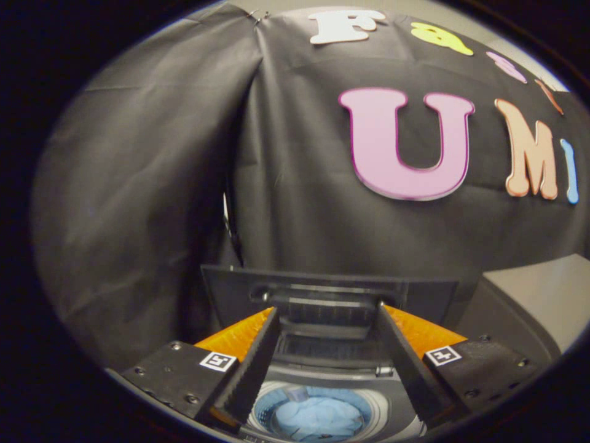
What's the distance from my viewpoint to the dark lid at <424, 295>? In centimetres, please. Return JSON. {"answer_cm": 18.2}
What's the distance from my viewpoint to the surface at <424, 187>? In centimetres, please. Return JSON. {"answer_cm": 35.7}
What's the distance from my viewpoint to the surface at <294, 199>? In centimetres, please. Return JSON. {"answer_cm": 46.2}
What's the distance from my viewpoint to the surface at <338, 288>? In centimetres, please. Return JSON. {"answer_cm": 21.1}
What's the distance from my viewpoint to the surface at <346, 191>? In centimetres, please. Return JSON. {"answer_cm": 42.7}
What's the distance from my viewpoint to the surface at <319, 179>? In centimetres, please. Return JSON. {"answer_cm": 43.8}
